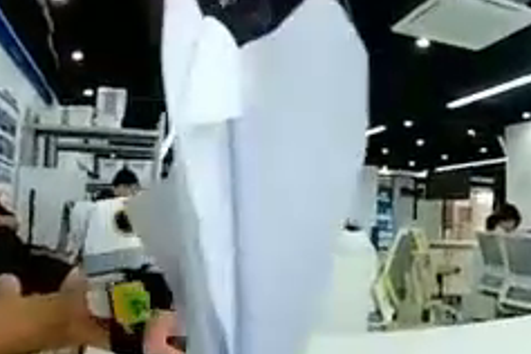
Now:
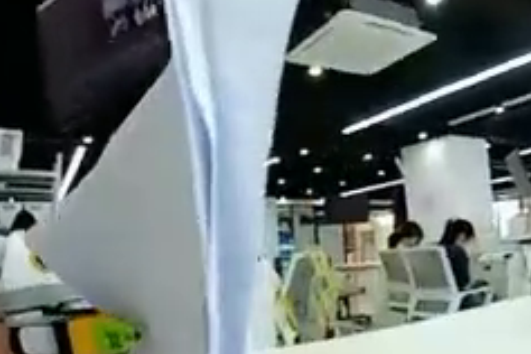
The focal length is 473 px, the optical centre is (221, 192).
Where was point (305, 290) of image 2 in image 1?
[406, 266]
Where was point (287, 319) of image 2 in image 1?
[388, 294]
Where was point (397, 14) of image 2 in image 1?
out of view
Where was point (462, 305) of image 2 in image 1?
out of view
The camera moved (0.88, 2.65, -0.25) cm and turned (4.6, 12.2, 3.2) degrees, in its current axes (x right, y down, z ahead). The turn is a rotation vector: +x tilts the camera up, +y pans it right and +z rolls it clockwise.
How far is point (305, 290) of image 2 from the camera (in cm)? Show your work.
Match in image 1: (406, 266)
Lens distortion: too large to triangulate
Depth by eye ≈ 274.5 cm
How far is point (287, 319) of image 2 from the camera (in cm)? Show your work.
Match in image 1: (388, 294)
Lens distortion: too large to triangulate
Depth by eye ≈ 253.9 cm
